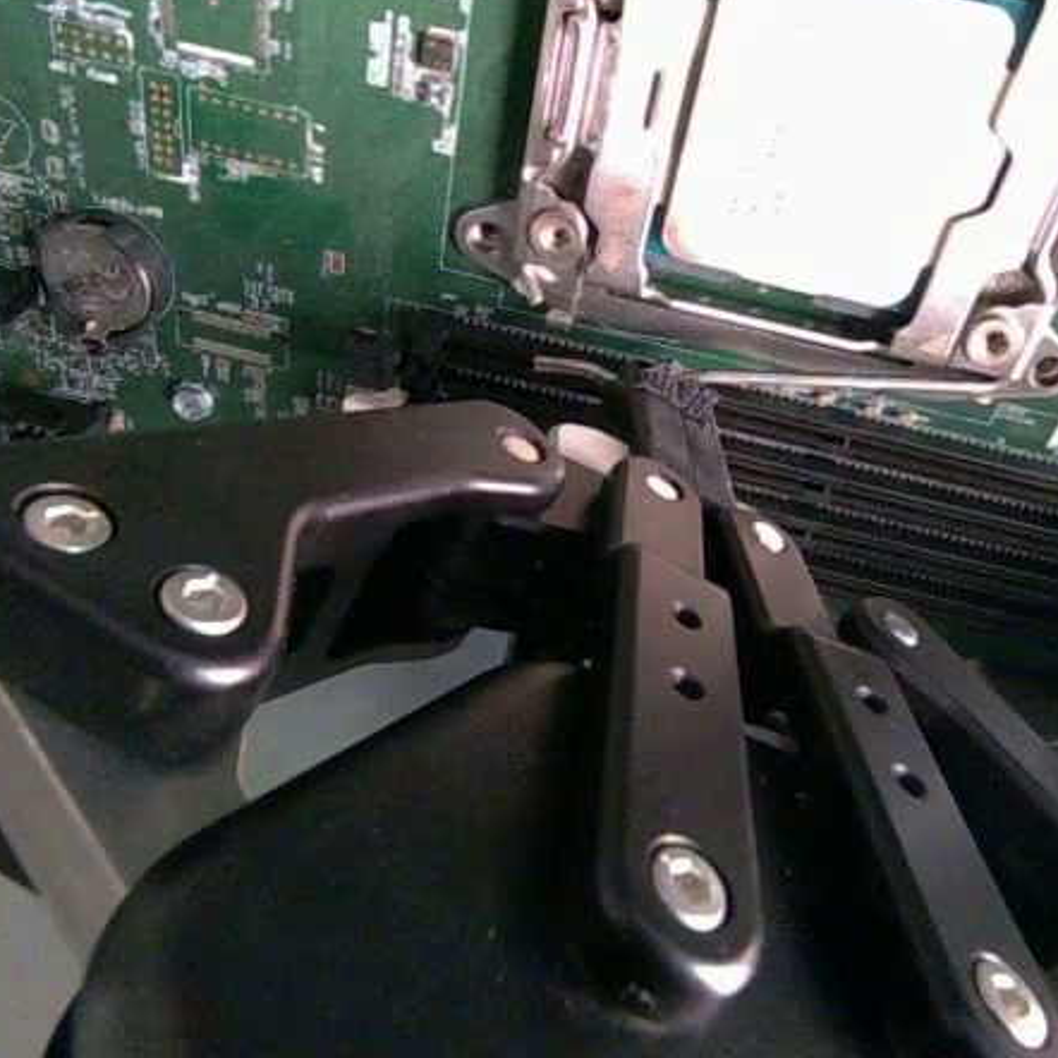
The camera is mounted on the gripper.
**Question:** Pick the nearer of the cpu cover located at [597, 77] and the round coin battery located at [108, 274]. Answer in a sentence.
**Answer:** Looking at the cpu cover located at [597, 77] and the round coin battery located at [108, 274], the camera sits closer to the cpu cover.

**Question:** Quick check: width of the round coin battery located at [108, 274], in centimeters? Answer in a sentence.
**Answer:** The span of the round coin battery located at [108, 274] from edge to edge is 2.4 cm.

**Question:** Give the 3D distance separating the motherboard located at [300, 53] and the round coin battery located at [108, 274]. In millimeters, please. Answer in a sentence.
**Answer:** The distance of the motherboard located at [300, 53] from the round coin battery located at [108, 274] is about 53 mm.

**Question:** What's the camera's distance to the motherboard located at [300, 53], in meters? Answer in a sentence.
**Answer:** The motherboard located at [300, 53] appears at a camera distance of 0.143 m.

